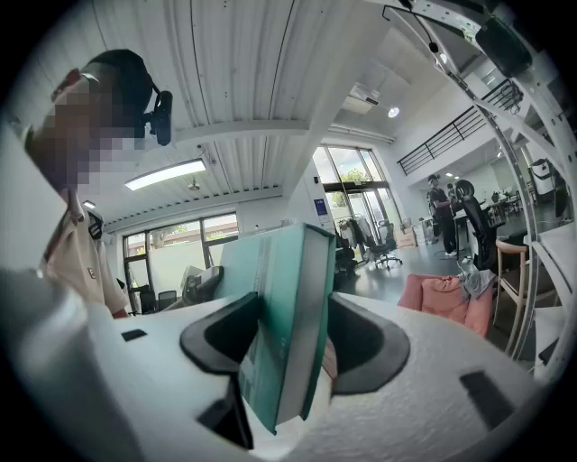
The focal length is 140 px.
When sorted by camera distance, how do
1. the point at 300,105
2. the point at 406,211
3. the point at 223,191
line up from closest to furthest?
the point at 300,105 < the point at 223,191 < the point at 406,211

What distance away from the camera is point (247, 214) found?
304.0 cm

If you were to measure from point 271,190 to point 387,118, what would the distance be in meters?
6.41

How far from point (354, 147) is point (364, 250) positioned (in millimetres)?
4184

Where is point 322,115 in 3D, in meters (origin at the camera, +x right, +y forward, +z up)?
(0.379, 1.312, 1.325)

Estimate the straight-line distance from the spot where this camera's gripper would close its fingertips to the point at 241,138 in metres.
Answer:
2.14

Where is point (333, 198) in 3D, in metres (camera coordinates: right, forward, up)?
(1.316, 4.011, 0.878)

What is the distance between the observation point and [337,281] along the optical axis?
116.81 inches

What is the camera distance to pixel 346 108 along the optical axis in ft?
12.86

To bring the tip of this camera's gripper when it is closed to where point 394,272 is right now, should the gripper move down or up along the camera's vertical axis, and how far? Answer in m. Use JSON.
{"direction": "down", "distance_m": 0.909}

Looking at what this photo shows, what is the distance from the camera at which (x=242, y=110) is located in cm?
124.5

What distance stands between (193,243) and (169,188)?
4.707 feet

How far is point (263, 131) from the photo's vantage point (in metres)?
1.46

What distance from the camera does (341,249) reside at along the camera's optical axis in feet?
10.55

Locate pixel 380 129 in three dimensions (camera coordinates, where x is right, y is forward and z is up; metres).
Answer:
(4.015, 4.641, 4.387)

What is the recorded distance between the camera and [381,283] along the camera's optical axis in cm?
218.3

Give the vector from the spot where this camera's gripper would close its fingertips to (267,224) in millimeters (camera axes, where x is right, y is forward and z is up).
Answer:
(-516, 2986, 132)

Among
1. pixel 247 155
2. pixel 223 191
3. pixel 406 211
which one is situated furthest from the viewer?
pixel 406 211

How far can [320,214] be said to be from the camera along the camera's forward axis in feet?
11.39

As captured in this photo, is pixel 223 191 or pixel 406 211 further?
pixel 406 211

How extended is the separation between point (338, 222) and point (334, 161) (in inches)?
90.09

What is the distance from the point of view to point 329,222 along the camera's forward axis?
3486 millimetres

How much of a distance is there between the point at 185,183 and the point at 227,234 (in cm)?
147.6

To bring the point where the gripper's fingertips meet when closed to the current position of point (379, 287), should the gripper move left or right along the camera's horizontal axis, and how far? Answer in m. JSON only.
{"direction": "right", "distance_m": 1.618}

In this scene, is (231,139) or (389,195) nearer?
(231,139)

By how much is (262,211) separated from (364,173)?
13.620 feet

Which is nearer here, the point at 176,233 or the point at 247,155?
the point at 247,155
